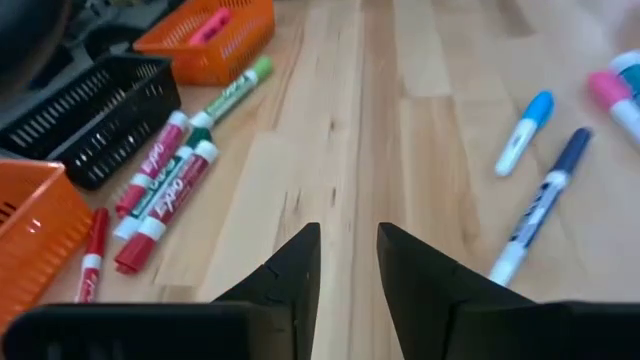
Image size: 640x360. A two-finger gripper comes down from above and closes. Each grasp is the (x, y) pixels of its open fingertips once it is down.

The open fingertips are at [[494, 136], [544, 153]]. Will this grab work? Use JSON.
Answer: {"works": true}

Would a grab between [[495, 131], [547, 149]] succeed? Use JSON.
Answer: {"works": true}

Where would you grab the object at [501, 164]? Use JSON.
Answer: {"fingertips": [[498, 127], [550, 144]]}

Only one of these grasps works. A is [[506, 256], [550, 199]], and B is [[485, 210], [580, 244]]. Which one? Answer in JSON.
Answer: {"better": "B", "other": "too_narrow"}

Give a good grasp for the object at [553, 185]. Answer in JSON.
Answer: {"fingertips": [[516, 188], [576, 212]]}

